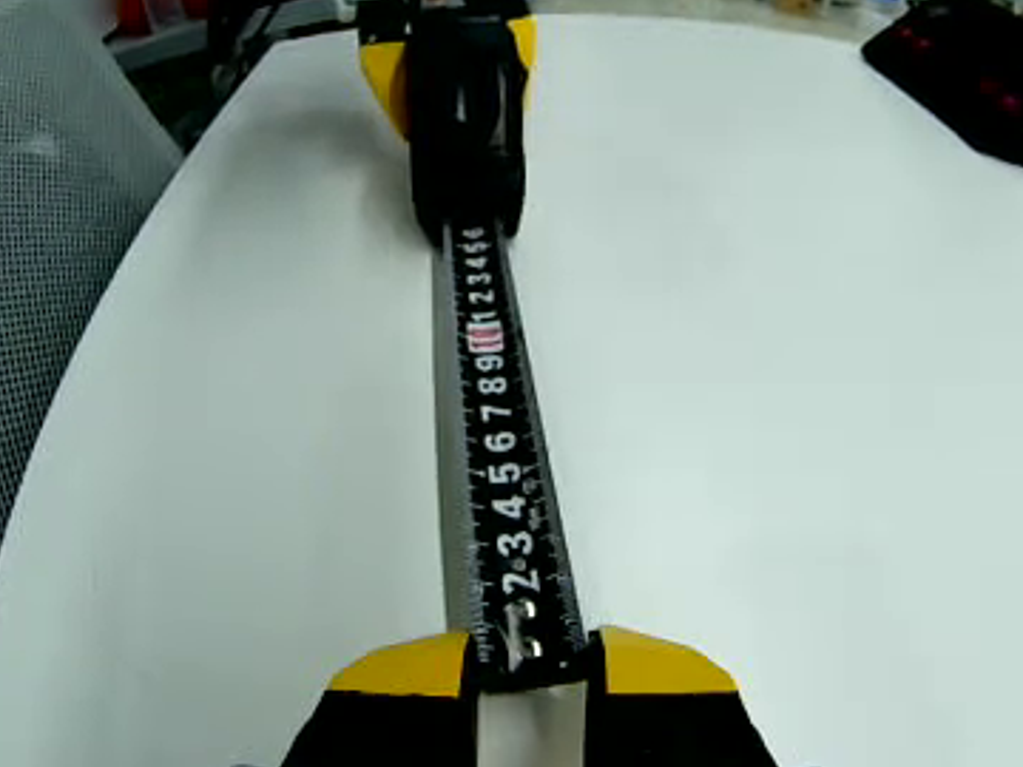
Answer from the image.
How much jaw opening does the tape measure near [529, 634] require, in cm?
2.6 cm

